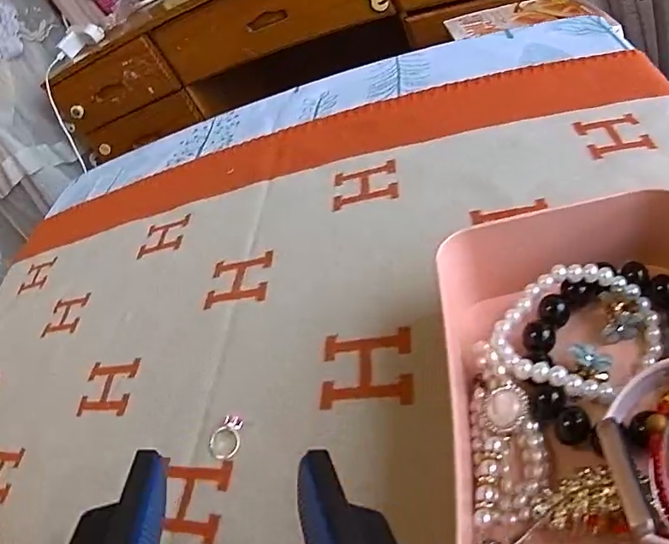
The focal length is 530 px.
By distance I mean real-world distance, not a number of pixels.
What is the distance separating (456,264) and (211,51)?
0.966 meters

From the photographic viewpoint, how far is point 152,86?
42.56 inches

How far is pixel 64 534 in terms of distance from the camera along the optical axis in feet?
0.772

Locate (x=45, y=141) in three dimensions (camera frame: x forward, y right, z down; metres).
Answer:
(1.209, -0.744, -0.367)

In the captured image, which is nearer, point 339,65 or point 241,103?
point 339,65

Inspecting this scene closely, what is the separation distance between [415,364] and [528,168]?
15.1cm

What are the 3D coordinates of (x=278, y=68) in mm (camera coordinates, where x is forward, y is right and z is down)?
(1081, -106, -446)

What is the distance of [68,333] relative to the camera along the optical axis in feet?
1.223

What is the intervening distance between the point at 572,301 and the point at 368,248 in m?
0.130

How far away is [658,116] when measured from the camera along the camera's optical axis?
11.58 inches

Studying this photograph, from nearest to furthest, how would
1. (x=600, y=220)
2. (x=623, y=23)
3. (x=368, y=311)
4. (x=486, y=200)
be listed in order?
(x=600, y=220), (x=368, y=311), (x=486, y=200), (x=623, y=23)

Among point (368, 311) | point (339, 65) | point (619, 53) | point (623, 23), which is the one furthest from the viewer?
point (339, 65)

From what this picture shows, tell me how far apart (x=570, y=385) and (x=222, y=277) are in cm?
23.4

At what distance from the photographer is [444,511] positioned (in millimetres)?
186

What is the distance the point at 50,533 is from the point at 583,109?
437mm

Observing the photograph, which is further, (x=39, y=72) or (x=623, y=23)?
(x=39, y=72)

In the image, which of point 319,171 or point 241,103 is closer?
point 319,171

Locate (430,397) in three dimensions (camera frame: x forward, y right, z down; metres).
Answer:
(0.226, 0.044, 0.054)

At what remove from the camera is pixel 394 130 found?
391 mm

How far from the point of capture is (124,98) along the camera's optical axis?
110.5 centimetres

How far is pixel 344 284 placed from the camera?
0.969ft

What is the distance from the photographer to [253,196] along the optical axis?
0.402m

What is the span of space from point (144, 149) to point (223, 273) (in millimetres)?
327
